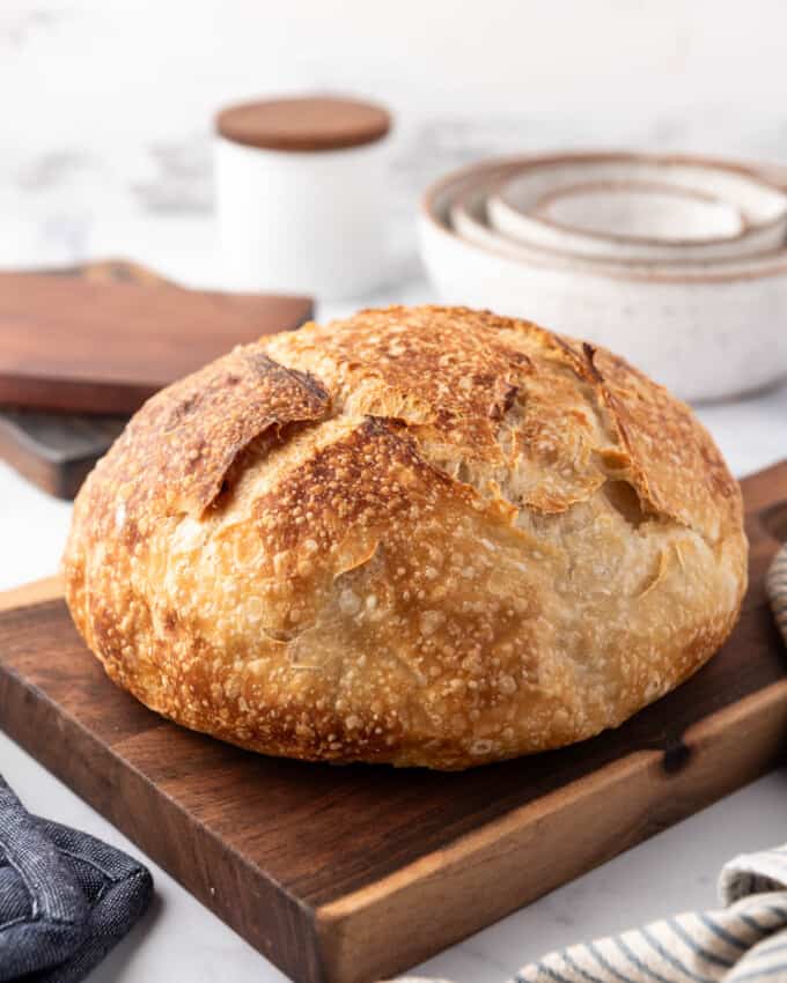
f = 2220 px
Estimate the camera's range to the golden brown crust.
=> I'd estimate 0.81 m.
Estimate the camera's range to the wooden jar lid.
=> I'd estimate 1.26 m.
Estimate the camera's range to the white ceramic jar.
=> I'd estimate 1.26 m.
Estimate the camera's range to the point at x=468, y=257.
=> I'd estimate 1.12 m.
Estimate the camera's range to the point at x=682, y=797.
=> I'd estimate 0.84 m.
Estimate the camera's range to the point at x=146, y=180.
=> I'd estimate 1.52 m.
How far away does the point at x=140, y=716 sit from the point where this was shot?
=> Somewhere near 0.85 m.
What is the true 3D distance from the golden brown crust at x=407, y=544 to the white ceramic jar at x=301, y=197?
=> approx 0.49 m
